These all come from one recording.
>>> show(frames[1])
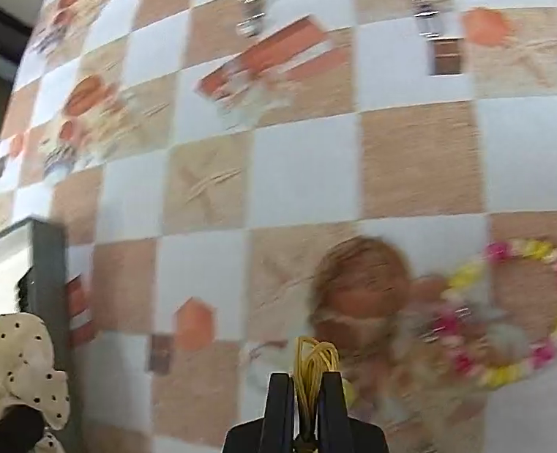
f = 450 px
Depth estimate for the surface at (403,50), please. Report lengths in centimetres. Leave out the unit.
24.2

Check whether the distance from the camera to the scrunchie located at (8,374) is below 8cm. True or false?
False

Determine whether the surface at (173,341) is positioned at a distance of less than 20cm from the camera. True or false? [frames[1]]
False

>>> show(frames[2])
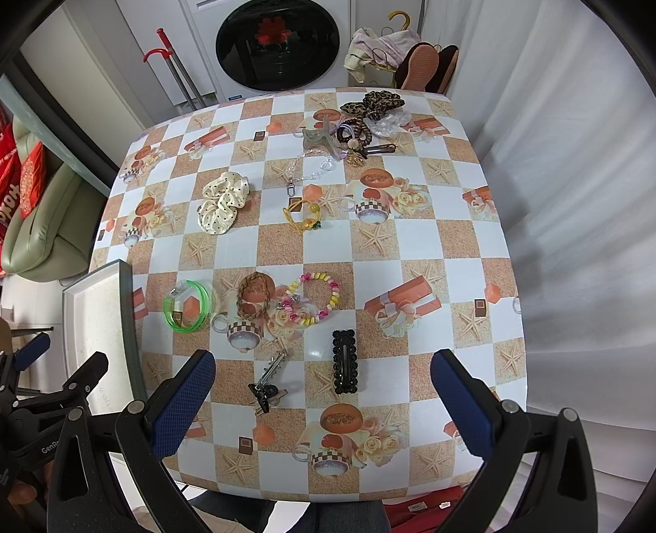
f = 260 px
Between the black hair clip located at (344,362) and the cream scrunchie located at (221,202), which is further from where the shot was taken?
cream scrunchie

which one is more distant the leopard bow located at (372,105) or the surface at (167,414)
leopard bow located at (372,105)

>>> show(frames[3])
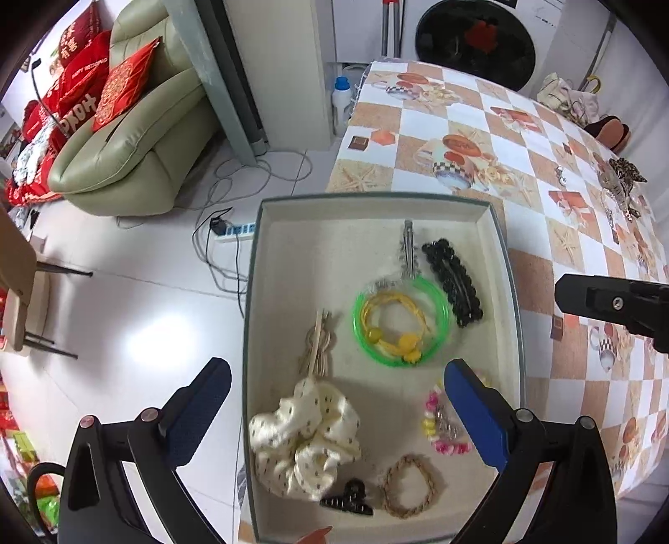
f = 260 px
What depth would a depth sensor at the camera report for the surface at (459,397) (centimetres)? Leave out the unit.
9.0

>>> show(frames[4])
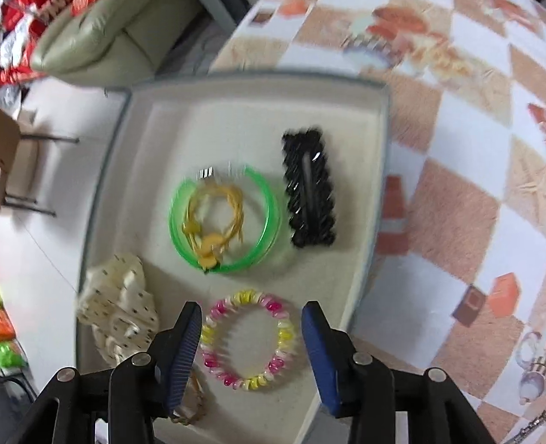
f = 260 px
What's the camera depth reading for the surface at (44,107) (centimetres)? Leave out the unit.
144.0

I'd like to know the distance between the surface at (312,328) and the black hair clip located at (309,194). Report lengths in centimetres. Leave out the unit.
8.6

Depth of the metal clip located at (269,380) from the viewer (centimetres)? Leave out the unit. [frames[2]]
29.3

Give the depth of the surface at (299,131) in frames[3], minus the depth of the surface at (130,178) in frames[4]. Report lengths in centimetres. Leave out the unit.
67.1

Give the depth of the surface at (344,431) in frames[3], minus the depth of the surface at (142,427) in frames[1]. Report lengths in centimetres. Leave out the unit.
-11.8

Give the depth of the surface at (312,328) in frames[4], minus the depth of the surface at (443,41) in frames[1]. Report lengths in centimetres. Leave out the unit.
-13.8

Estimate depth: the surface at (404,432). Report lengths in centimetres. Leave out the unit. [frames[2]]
26.3

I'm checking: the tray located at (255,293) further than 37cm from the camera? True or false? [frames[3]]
False

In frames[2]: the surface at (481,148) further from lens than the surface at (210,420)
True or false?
True

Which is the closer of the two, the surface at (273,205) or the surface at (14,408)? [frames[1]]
surface at (14,408)

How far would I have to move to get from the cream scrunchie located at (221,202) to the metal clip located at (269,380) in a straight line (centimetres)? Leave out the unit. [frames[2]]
25.3

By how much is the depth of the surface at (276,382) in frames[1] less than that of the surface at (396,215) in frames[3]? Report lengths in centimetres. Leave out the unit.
11.5

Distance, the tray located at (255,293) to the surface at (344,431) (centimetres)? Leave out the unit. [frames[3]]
11.8

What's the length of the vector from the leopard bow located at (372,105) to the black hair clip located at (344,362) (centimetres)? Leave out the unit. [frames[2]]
43.0

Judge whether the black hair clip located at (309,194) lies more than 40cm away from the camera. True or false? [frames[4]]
False

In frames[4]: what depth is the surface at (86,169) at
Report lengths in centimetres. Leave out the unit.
106.6

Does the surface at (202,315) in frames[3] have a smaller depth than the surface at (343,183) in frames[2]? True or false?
False

